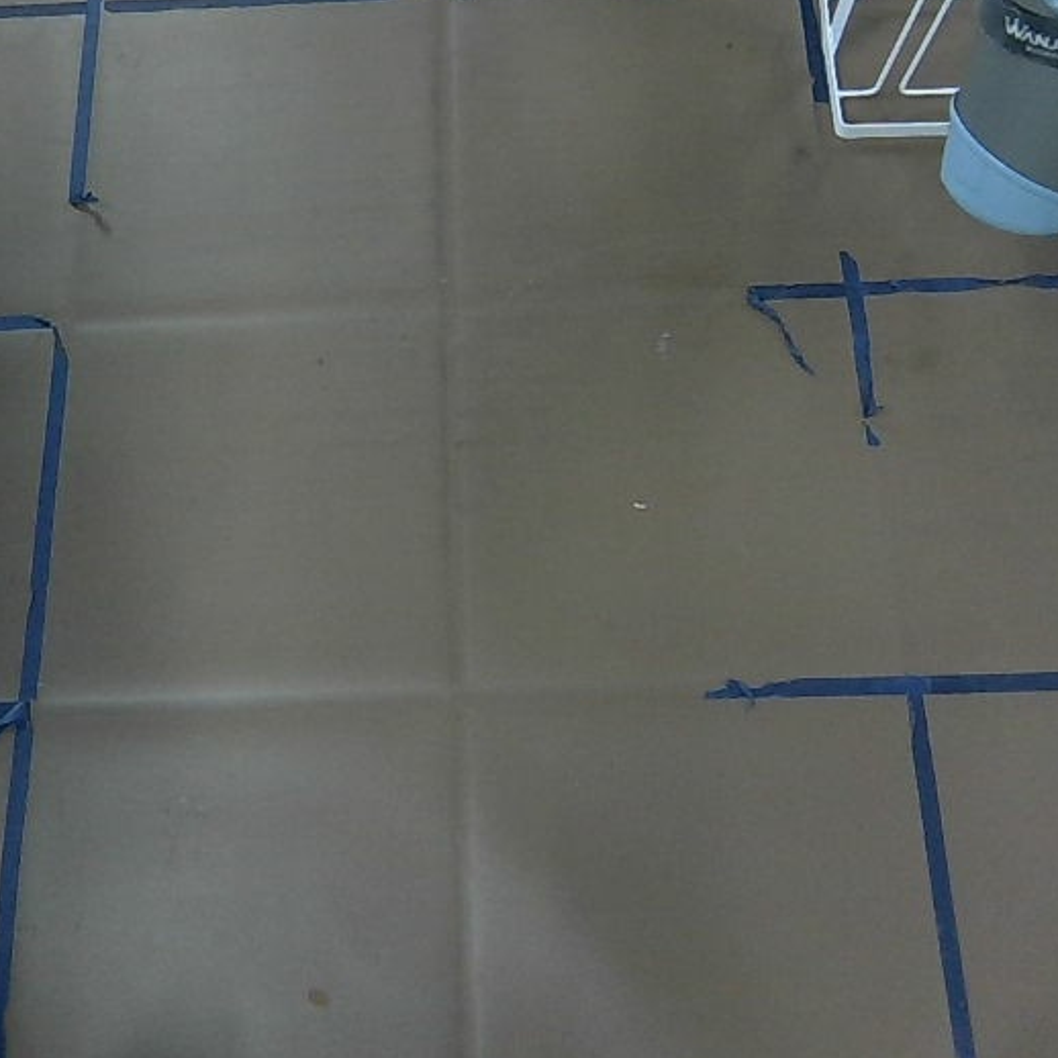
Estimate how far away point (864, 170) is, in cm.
90.9
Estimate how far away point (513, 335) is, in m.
0.873
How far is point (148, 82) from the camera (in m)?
0.965
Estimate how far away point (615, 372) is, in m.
0.863
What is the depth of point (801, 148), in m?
0.914
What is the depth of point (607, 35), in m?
0.955
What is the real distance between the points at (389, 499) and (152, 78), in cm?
34.2
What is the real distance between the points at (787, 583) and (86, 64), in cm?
57.1
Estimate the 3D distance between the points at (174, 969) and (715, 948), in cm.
27.8
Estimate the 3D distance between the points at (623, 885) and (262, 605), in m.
0.246
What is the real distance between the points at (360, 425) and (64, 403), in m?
0.182
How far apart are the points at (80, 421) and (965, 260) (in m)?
0.550
